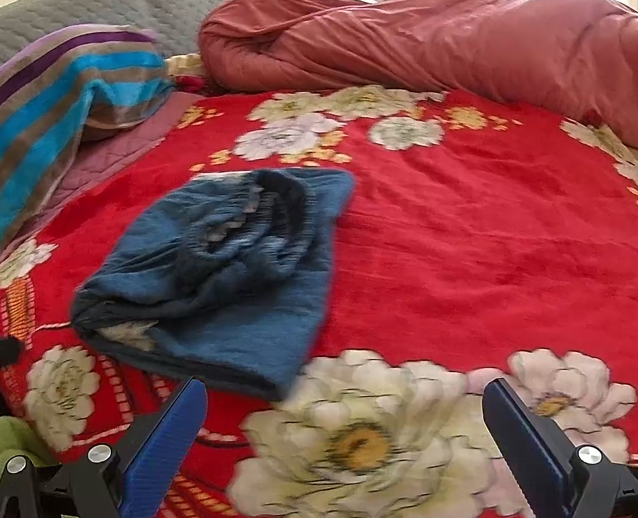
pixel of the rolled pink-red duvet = 516,48
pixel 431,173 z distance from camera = 0.36 metres
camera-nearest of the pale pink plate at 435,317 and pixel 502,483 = Can't see any pale pink plate
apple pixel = Not visible
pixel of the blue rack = No blue rack in view
